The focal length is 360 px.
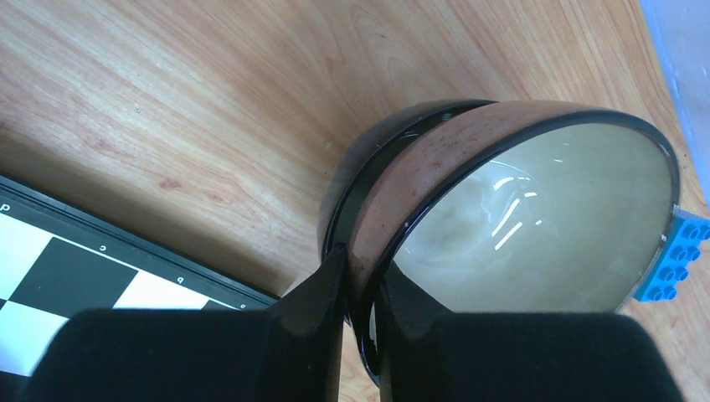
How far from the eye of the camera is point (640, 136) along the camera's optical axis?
0.113 metres

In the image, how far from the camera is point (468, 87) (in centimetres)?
20.9

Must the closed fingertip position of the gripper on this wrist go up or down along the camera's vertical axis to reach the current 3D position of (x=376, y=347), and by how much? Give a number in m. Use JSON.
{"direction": "down", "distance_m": 0.025}

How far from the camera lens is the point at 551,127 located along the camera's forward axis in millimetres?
95

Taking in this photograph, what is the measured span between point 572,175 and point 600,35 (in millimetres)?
142

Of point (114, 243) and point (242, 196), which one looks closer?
point (114, 243)

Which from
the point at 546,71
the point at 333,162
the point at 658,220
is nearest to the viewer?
the point at 658,220

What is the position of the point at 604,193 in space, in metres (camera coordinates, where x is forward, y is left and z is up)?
(0.145, -0.098, 0.005)

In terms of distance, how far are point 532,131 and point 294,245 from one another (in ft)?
0.493

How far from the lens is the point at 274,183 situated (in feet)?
0.632

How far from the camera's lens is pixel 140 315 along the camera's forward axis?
3.4 cm

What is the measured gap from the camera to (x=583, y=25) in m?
0.220

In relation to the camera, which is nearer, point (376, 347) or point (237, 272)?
point (376, 347)

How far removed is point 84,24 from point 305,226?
0.433ft

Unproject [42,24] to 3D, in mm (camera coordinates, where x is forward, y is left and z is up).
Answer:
(136, 121, 68)

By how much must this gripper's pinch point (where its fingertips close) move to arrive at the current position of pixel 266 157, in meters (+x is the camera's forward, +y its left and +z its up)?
(0.036, 0.048, 0.043)

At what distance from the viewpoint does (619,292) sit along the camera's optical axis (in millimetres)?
155

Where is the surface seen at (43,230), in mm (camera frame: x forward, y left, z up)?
(146, 130, -11)

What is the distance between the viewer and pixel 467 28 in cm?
19.5

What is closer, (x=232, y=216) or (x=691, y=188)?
(x=232, y=216)

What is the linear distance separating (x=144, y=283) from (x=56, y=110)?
8.2cm

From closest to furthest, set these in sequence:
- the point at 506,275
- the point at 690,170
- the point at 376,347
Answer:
the point at 376,347 < the point at 506,275 < the point at 690,170

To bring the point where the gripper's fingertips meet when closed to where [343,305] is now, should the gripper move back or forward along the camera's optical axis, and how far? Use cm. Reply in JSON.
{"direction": "back", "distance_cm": 3.7}

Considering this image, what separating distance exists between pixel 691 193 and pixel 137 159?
443 millimetres

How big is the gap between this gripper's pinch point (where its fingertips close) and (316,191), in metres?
0.064

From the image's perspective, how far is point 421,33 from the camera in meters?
0.187
